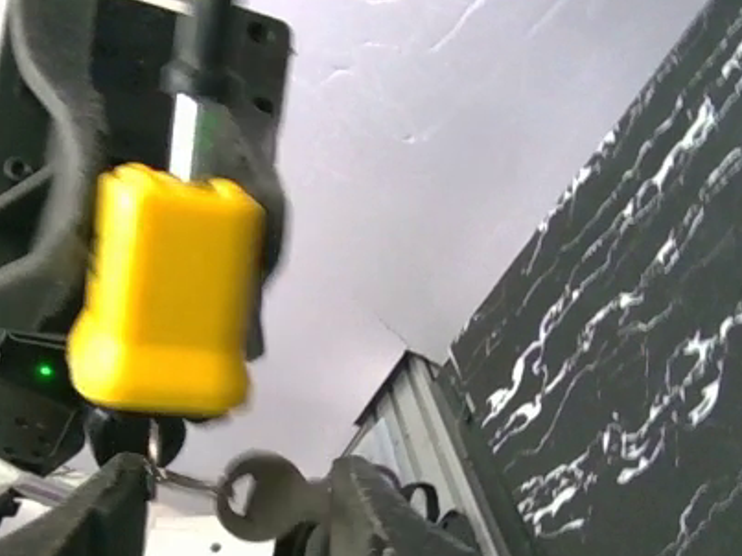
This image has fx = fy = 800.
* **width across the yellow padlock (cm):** 2.6
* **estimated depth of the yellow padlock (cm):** 12.3
